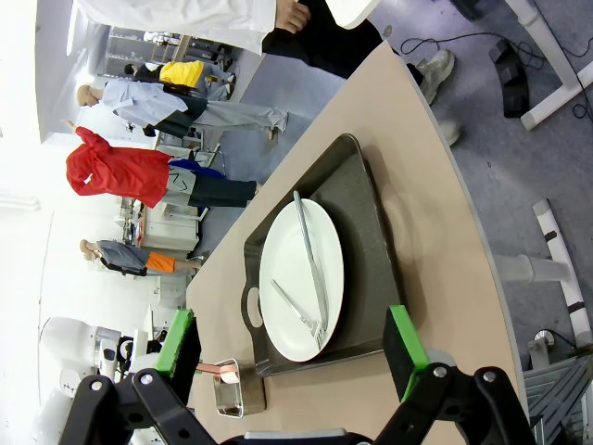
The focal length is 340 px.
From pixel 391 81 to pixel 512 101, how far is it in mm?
866

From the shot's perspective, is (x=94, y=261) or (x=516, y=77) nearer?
(x=516, y=77)

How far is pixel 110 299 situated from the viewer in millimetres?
4971

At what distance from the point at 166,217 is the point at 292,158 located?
4294mm

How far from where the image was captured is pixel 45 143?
397.9 centimetres

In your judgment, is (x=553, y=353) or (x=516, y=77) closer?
(x=553, y=353)

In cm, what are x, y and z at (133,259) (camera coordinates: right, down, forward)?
(-225.6, 41.9, 425.9)

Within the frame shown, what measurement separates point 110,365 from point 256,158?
265.0cm

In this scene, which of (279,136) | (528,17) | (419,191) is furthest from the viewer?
(279,136)

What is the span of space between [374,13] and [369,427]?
6.809 feet

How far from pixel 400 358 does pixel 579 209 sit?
3.523 feet

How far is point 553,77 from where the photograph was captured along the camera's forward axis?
2.684 ft

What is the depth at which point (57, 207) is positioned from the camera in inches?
191.53

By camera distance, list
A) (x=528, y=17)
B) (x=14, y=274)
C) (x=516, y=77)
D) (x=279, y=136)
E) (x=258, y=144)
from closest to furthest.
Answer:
1. (x=528, y=17)
2. (x=516, y=77)
3. (x=279, y=136)
4. (x=258, y=144)
5. (x=14, y=274)

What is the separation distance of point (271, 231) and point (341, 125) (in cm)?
22.7

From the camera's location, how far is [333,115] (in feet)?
1.755

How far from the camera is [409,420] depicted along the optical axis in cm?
7.4

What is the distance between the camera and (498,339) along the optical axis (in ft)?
0.838

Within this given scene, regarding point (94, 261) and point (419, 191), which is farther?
point (94, 261)

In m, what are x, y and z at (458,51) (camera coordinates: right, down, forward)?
(0.698, -0.771, 1.208)

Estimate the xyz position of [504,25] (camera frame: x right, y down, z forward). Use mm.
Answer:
(818, -803, 974)

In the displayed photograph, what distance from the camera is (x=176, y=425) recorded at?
7.3cm

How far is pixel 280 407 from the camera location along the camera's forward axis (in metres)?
0.570
